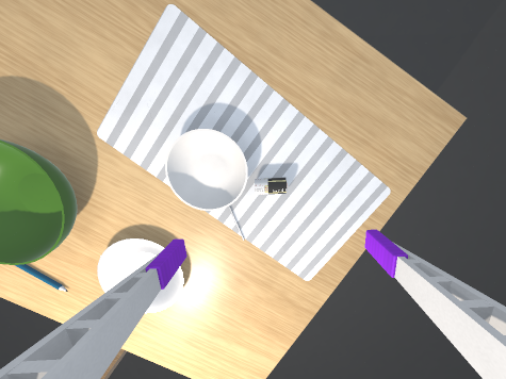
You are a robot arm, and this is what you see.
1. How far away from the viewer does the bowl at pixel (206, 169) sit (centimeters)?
Approx. 32.4 centimeters
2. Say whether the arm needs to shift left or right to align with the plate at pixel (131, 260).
Left
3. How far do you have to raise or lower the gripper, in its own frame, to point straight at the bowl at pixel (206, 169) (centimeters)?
Up by 0.5 centimeters
